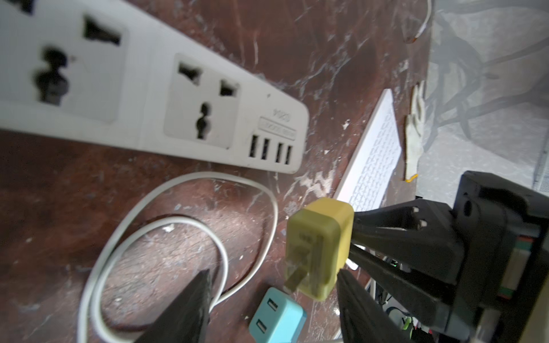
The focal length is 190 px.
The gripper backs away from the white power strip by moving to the right.
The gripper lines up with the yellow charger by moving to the right.
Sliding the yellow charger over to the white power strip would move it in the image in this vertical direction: up.
